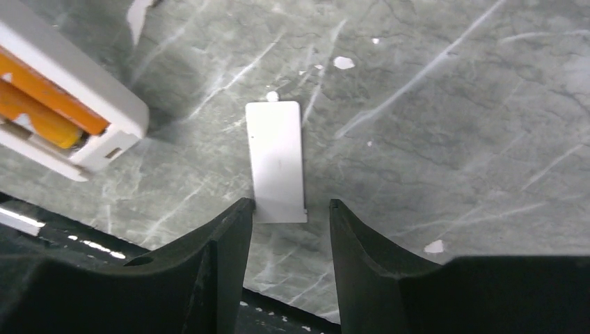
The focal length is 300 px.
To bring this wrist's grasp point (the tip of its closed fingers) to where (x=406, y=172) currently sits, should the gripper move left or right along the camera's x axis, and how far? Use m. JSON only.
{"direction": "right", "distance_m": 0.057}

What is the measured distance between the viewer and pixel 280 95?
5.27 inches

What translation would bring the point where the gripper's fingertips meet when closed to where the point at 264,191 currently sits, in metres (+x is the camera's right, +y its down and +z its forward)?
(-0.012, -0.006, 0.002)

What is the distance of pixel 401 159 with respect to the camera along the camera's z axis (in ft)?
0.466

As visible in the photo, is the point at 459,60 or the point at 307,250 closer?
the point at 459,60

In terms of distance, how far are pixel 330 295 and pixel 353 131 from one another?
0.321 feet

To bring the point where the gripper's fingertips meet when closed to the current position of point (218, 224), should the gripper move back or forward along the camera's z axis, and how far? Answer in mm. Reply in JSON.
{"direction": "back", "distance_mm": 45}

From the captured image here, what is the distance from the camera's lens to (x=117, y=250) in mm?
170

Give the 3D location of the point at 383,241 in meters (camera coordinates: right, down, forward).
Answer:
(0.024, 0.022, 0.089)

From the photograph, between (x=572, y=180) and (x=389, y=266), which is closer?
(x=389, y=266)

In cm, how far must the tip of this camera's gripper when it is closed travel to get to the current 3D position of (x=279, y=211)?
0.9

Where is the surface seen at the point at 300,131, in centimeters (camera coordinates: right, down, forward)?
(0.0, -1.6, 13.9)

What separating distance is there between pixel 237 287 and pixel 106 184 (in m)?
0.094

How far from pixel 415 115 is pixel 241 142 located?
80 millimetres

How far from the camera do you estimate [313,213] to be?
0.155 meters

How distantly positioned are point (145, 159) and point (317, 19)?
4.09 inches

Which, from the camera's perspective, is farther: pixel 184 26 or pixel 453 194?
pixel 453 194

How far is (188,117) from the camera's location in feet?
0.457

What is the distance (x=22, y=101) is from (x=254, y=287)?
0.136m

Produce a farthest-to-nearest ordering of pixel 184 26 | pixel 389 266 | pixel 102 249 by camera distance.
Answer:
1. pixel 102 249
2. pixel 184 26
3. pixel 389 266

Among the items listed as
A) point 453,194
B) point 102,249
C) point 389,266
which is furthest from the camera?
point 102,249

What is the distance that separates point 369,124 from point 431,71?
0.034 meters

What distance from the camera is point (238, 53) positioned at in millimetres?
128

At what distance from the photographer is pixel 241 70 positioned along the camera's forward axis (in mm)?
131

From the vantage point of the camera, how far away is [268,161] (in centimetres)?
14.5

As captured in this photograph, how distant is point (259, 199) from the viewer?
153 millimetres

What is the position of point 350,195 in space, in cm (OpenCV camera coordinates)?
(2.5, 1.5, 15.0)
